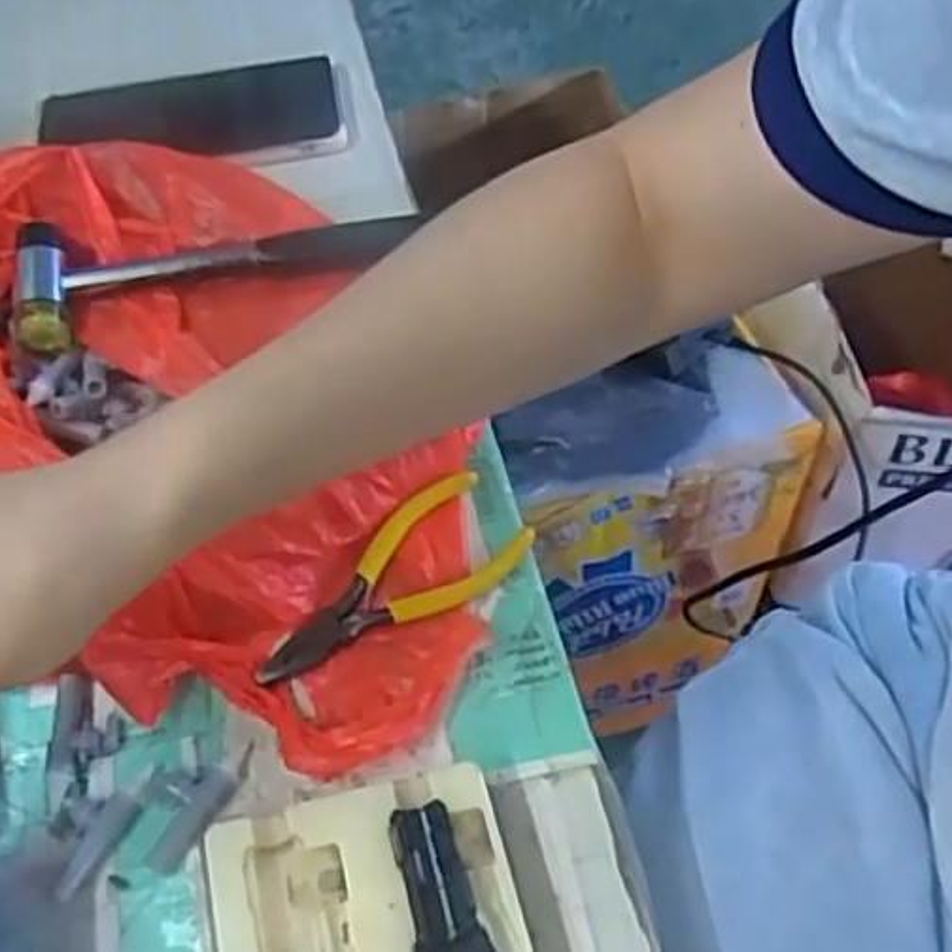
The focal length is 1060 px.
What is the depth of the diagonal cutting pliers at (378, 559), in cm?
39.5
